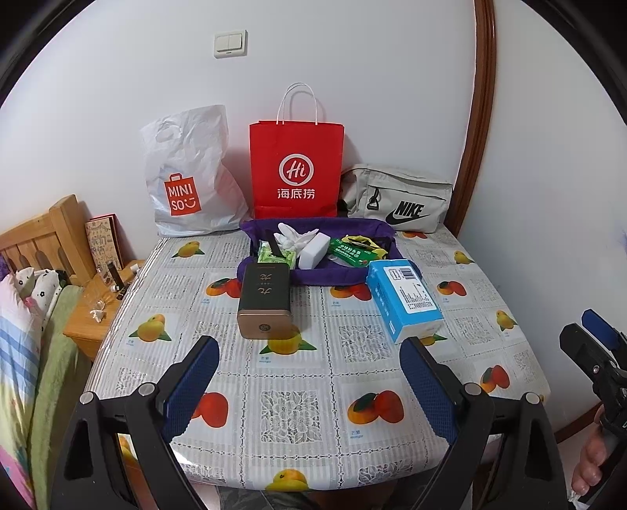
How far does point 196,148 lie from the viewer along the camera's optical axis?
431 mm

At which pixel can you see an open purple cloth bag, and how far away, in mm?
(325,275), 460 mm

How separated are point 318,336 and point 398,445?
0.217m

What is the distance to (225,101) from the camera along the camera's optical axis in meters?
0.512

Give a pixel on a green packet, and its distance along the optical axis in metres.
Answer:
[349,253], 0.523 metres

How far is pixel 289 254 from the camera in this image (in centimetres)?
48.9

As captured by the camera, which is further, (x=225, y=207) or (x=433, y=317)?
(x=225, y=207)

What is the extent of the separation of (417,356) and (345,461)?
0.803 feet

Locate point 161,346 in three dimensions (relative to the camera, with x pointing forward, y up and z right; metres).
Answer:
(0.337, -0.124, -0.249)

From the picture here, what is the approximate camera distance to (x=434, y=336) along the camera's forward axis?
394 mm

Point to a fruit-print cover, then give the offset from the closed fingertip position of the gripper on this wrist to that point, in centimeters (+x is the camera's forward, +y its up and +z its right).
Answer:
(298, 412), offset (15.6, -15.4, -1.5)

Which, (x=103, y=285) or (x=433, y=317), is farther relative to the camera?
(x=103, y=285)

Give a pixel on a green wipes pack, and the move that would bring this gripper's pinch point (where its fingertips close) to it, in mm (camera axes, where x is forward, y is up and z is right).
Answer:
(274, 257), offset (339, 64, -68)

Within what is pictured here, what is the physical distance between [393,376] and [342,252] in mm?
287

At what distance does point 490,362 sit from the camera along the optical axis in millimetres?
339

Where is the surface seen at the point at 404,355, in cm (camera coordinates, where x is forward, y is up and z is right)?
(10.7, -4.1, 4.7)

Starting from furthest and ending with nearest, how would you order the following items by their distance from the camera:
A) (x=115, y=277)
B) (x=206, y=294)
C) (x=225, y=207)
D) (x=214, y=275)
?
(x=115, y=277) > (x=225, y=207) > (x=214, y=275) > (x=206, y=294)

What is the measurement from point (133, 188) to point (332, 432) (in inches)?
34.12

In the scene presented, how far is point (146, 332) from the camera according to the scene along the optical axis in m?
0.352

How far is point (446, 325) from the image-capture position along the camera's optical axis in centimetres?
41.5

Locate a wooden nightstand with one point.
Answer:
[82, 319]

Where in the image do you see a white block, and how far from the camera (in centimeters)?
(314,251), 47.4 centimeters

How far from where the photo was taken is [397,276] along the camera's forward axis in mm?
425
